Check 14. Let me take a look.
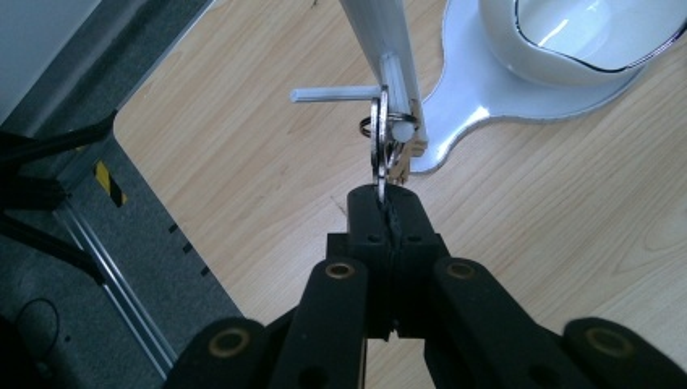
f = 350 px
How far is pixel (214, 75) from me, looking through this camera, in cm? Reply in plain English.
The distance between the lens and pixel (214, 75) is 39.0 cm.
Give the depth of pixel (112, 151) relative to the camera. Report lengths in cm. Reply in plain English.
From the viewpoint of this photo, pixel (112, 151) is 122.4 cm away.
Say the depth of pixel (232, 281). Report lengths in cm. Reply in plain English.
The estimated depth of pixel (232, 281) from the camera is 36.6 cm.
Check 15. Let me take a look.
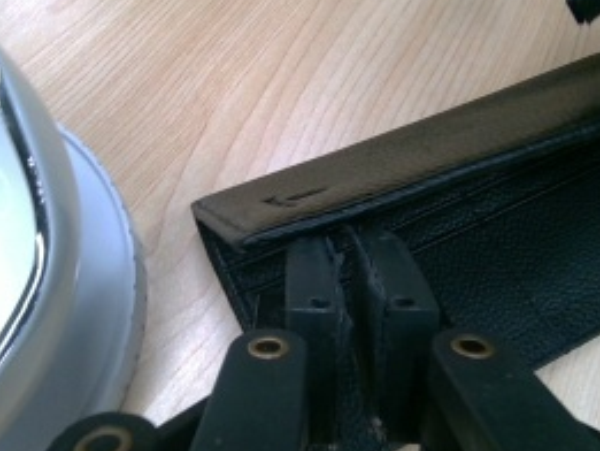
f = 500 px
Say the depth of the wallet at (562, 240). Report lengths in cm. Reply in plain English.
From where the picture was taken, the wallet at (562, 240) is about 18.5 cm away.
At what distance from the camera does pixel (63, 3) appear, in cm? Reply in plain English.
The z-distance from the camera to pixel (63, 3) is 22.4 cm.
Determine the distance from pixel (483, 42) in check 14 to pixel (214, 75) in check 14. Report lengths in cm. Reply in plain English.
The real-world distance between pixel (483, 42) in check 14 and pixel (214, 75) in check 14 is approximately 27.9 cm.
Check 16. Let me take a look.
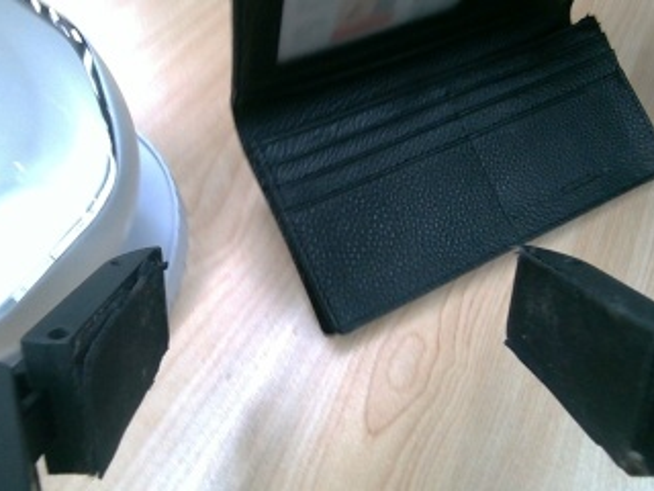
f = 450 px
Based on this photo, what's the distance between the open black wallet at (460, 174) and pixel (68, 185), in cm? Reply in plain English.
Straight-line distance, the open black wallet at (460, 174) to pixel (68, 185): 17.6 cm.
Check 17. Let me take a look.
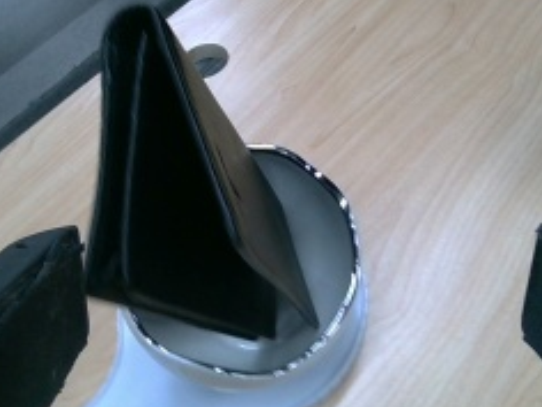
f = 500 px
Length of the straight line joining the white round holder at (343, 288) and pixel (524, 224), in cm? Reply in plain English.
Taking depth into account, the white round holder at (343, 288) and pixel (524, 224) are 15.5 cm apart.
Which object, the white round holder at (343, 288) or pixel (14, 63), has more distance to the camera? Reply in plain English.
In terms of distance to the camera, between the white round holder at (343, 288) and pixel (14, 63) the larger belongs to pixel (14, 63).
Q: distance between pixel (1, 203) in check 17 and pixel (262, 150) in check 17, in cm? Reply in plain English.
Pixel (262, 150) in check 17 lies at a distance from pixel (1, 203) in check 17 of about 27.0 cm.
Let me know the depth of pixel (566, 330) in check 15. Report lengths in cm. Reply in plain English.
Relative to the camera, pixel (566, 330) in check 15 sits at a depth of 17.2 cm.
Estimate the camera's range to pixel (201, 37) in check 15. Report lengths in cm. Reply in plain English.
Judging by eye, pixel (201, 37) in check 15 is 22.3 cm from the camera.
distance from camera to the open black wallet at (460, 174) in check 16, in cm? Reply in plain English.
The camera sees the open black wallet at (460, 174) in check 16 at a depth of 20.2 cm.
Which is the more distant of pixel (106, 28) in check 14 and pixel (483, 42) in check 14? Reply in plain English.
Ranking pixel (106, 28) in check 14 and pixel (483, 42) in check 14 by depth, the farther comes out as pixel (106, 28) in check 14.
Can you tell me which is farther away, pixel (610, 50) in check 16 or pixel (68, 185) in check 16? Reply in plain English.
Comparing pixel (610, 50) in check 16 with pixel (68, 185) in check 16, the object at greater depth is pixel (610, 50) in check 16.
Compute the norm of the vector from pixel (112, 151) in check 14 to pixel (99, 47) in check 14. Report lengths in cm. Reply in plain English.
Going straight from pixel (112, 151) in check 14 to pixel (99, 47) in check 14 covers 36.8 cm.
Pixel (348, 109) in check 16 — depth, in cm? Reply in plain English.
Along the camera's viewing axis, pixel (348, 109) in check 16 is 19.4 cm out.
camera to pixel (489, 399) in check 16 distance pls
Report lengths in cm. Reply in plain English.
The image puts pixel (489, 399) in check 16 at a depth of 17.8 cm.
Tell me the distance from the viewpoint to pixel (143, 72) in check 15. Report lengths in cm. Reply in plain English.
The range from the camera to pixel (143, 72) in check 15 is 21.3 cm.
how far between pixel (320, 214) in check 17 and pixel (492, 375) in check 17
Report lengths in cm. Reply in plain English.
The straight-line distance between pixel (320, 214) in check 17 and pixel (492, 375) in check 17 is 13.9 cm.
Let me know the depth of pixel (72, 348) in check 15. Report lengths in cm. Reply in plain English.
Judging by eye, pixel (72, 348) in check 15 is 15.0 cm from the camera.
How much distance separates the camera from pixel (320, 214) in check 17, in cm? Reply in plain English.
The camera's distance to pixel (320, 214) in check 17 comes out to 29.4 cm.
